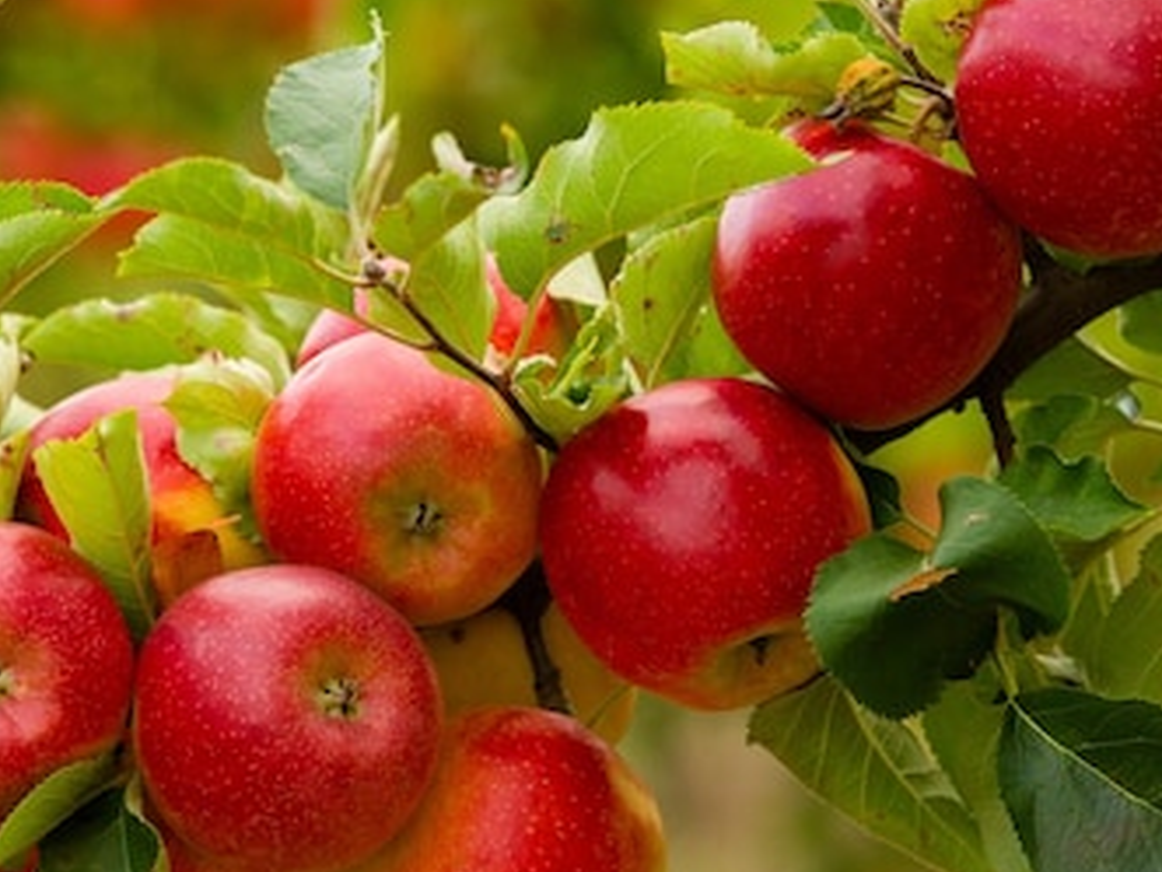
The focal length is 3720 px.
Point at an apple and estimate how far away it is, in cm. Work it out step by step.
Position in the image: (698, 537)
Edges: (663, 695), (736, 379)
Apparent span = sqrt((736 - 663)**2 + (695 - 379)**2) = 324 px
Real span ~ 7.4 cm
Distance from the camera = focal length * real span / apparent span = 3720 * 7.4 / 324 = 85.0 cm
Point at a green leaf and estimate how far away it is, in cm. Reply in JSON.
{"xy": [1160, 831], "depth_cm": 80.3}
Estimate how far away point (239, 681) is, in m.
0.82
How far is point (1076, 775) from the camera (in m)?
0.82
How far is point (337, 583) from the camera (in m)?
0.85
